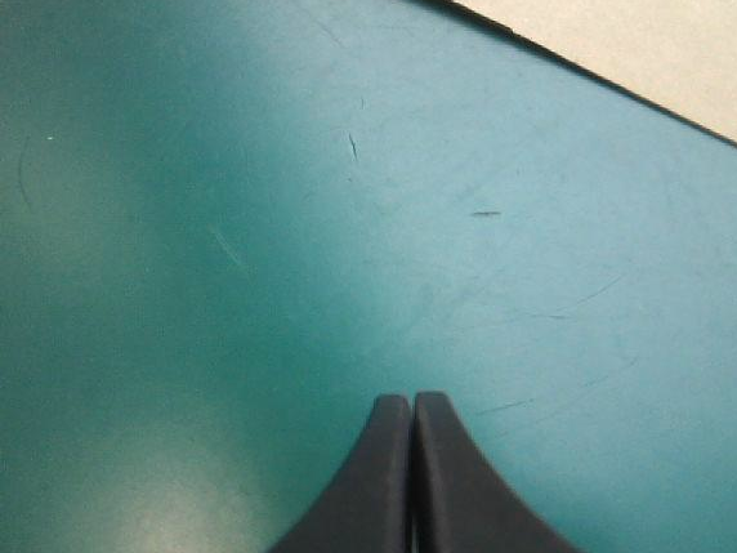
[request] How far do the arm's fingertips sit from the box at column 670, row 48? Answer in cm. Just the number.
[reply] 17.7
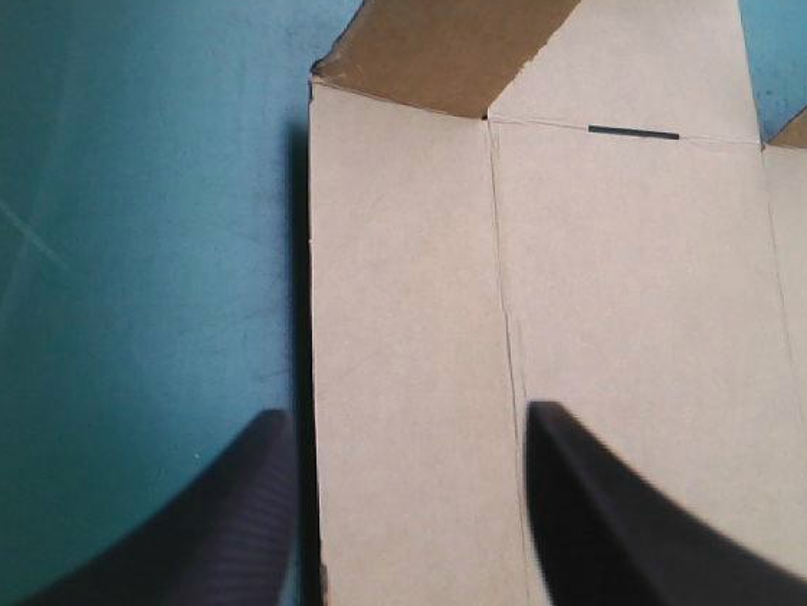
[request] How far do the arm's fingertips sit from the box at column 597, row 279? Answer in cm. Just the number.
[reply] 27.2
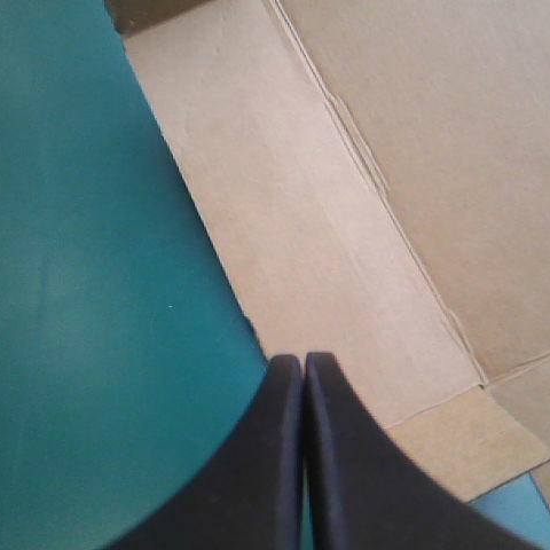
[request] How far do the arm's fingertips sit from the teal-green cover at column 53, row 288? Answer in cm. Just the number.
[reply] 28.9
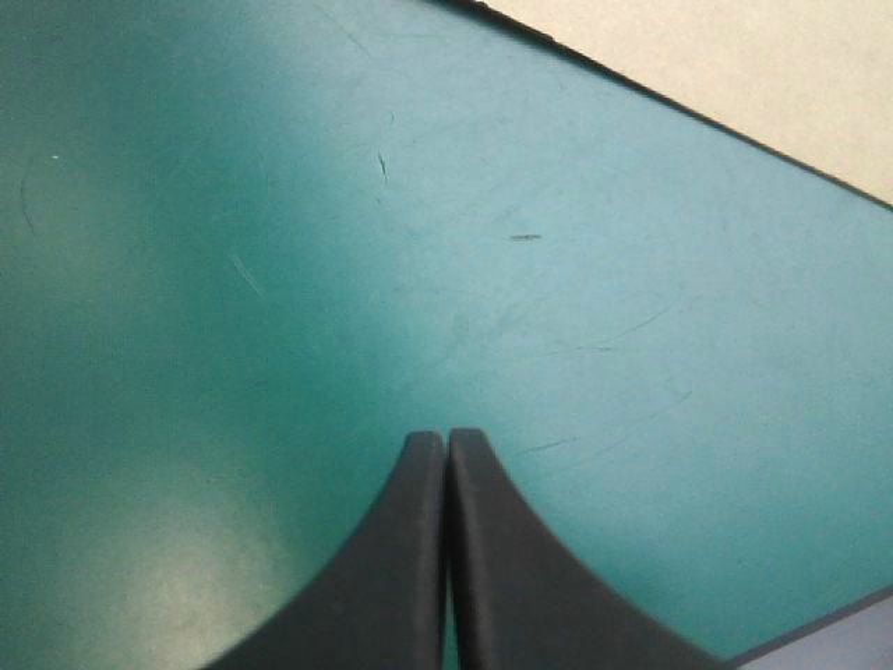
[request] How far do the arm's fingertips sit from the teal-green cover at column 281, row 279? Answer in cm. Just the number.
[reply] 11.7
